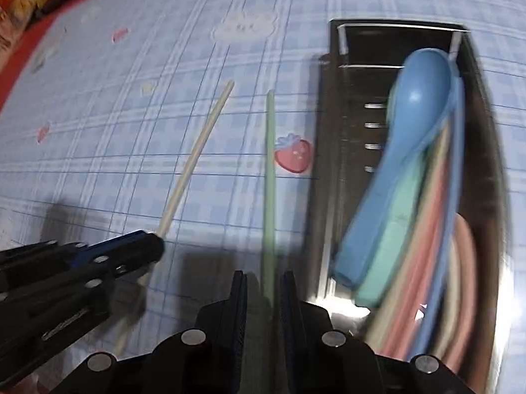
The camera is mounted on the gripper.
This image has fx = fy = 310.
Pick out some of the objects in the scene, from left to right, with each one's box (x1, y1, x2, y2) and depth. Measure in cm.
green chopstick: [261, 90, 276, 308], 17.8 cm
blue plastic spoon: [334, 49, 457, 289], 15.4 cm
teal plastic spoon: [354, 153, 427, 308], 14.3 cm

